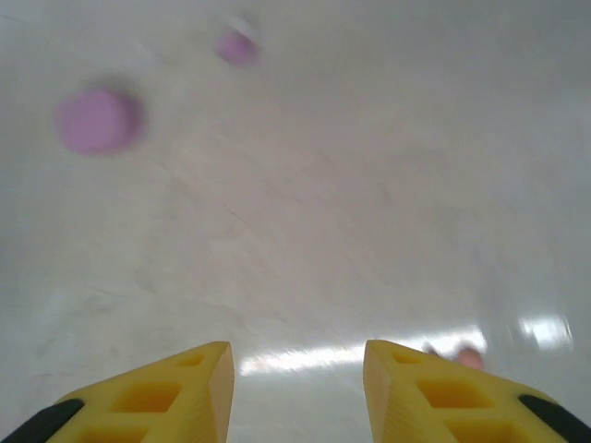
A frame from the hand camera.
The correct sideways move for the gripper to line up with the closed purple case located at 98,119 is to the left.
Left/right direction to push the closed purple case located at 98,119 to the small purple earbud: right.
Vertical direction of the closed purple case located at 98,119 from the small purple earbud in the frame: down
